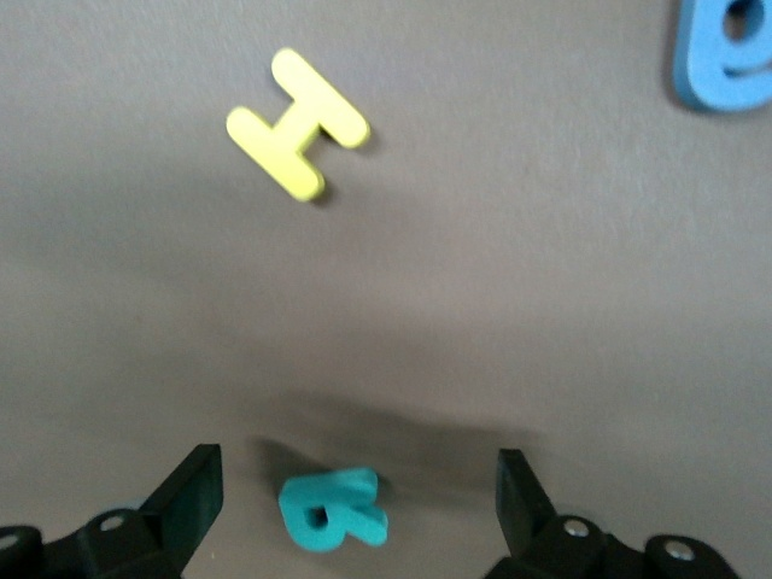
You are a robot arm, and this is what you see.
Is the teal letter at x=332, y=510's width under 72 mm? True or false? True.
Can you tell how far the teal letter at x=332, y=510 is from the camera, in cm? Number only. 15.6
